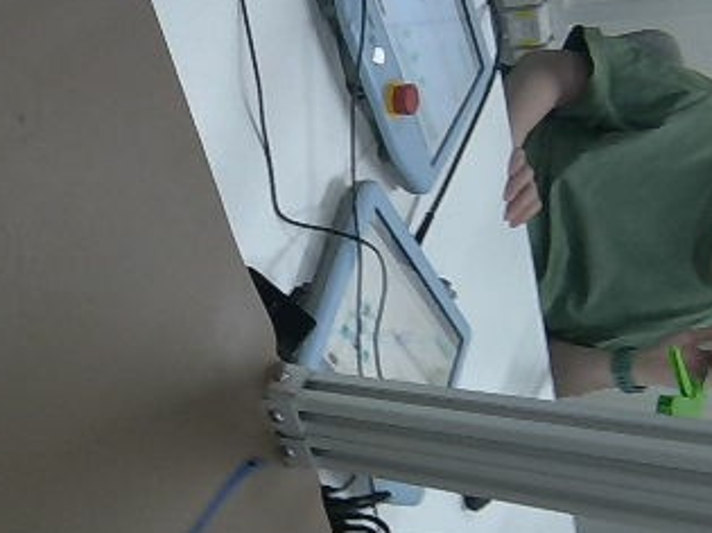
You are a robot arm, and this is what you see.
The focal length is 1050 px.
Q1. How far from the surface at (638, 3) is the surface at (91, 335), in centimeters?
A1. Around 212.4 cm, point to point.

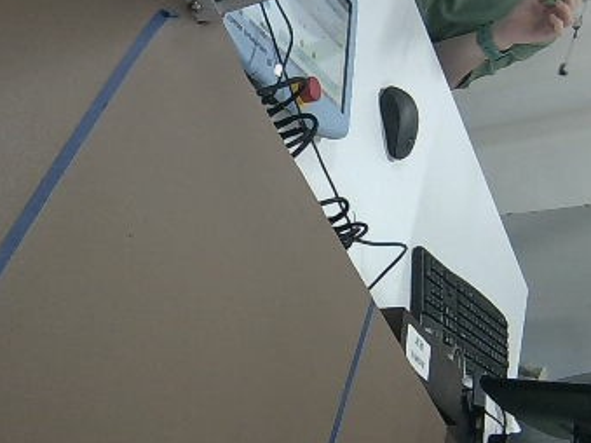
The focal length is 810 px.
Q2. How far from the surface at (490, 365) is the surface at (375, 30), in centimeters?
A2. Around 63.8 cm, point to point.

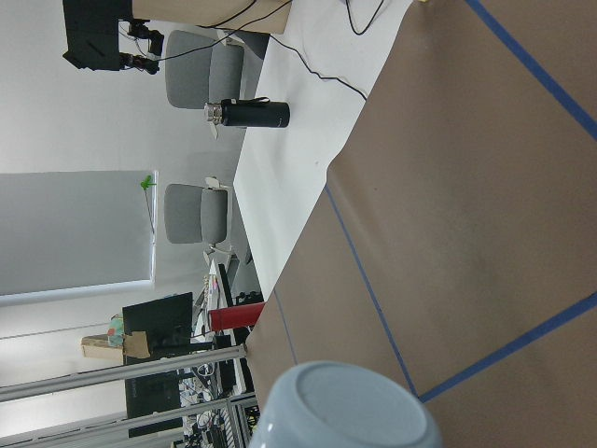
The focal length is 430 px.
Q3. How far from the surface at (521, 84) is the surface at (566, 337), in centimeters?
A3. Around 24.1 cm, point to point.

